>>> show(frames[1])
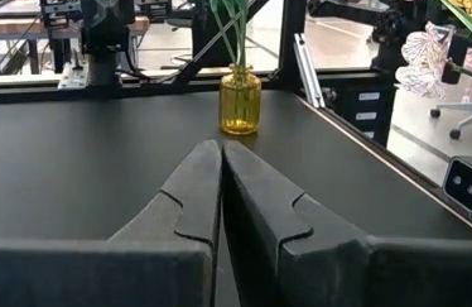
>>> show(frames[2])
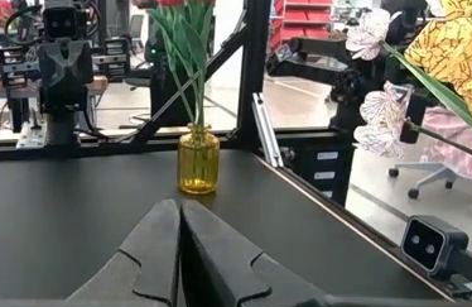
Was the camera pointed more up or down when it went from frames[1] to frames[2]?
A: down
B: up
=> B
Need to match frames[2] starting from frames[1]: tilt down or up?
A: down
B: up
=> B
